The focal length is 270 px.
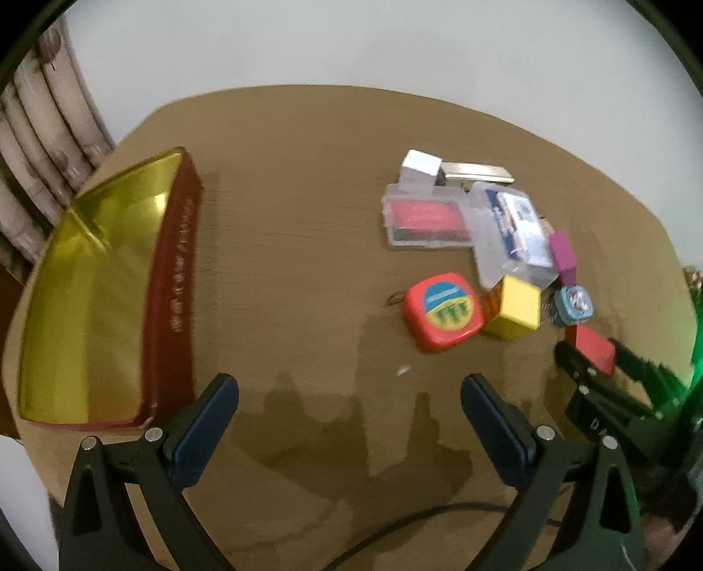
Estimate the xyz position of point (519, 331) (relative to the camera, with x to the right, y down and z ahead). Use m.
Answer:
(0.111, 0.022, 0.154)

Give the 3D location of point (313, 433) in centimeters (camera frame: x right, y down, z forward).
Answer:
(-2.2, 7.8, 14.0)

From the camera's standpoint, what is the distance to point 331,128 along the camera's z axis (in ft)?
0.899

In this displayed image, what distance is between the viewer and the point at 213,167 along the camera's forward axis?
9.46 inches

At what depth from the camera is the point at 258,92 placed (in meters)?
0.337

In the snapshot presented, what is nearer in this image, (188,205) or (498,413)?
(498,413)

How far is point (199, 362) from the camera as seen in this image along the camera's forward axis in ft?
0.504

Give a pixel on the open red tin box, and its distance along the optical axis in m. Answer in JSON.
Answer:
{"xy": [172, 281], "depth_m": 0.140}

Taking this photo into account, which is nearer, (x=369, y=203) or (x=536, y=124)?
(x=369, y=203)

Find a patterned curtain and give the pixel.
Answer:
[40,145]

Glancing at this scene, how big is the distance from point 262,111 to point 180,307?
1.006ft

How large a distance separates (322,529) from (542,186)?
402mm

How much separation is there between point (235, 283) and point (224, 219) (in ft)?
0.220

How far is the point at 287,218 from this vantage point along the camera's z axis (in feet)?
0.682

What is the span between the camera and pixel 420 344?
16.4 centimetres

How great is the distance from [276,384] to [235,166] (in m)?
0.221

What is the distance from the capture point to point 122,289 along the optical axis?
0.172 metres

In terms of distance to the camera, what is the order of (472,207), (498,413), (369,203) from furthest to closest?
(369,203) → (472,207) → (498,413)

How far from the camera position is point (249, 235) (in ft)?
0.653
